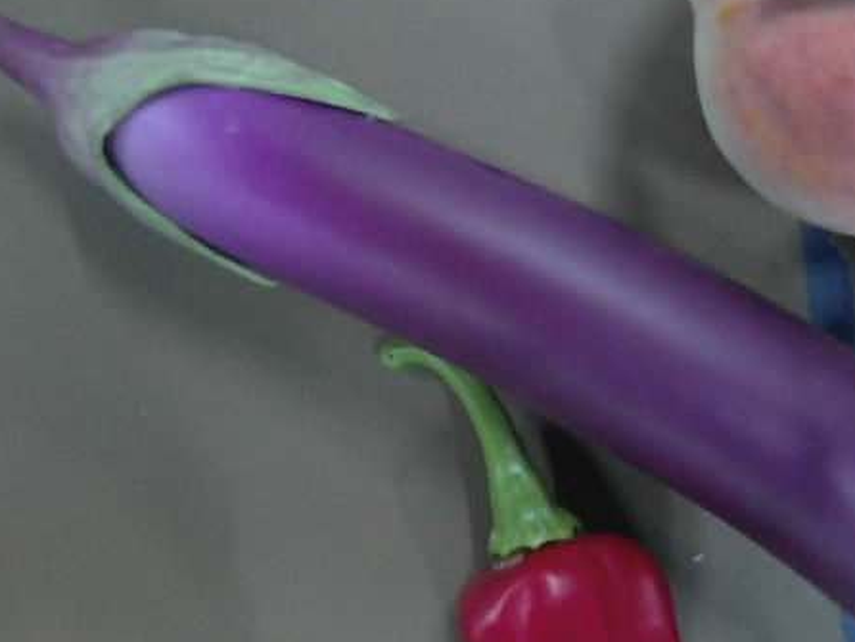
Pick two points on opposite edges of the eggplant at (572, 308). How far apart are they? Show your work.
True span ≈ 3.5 cm
Edge pixels: (520, 397), (621, 225)
Span in pixels = √((621 - 520)² + (397 - 225)²) = 199 px
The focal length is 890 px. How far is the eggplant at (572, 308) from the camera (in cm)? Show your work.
Depth = focal length × true span / span in pixels = 890 × 3.5 / 199 = 15.7 cm
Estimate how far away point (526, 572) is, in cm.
16.7
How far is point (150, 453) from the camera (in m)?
0.19
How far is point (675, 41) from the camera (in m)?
0.19
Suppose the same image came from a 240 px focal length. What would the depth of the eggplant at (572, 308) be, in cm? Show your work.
Depth = focal length × true span / span in pixels = 240 × 3.5 / 199 = 4.2 cm
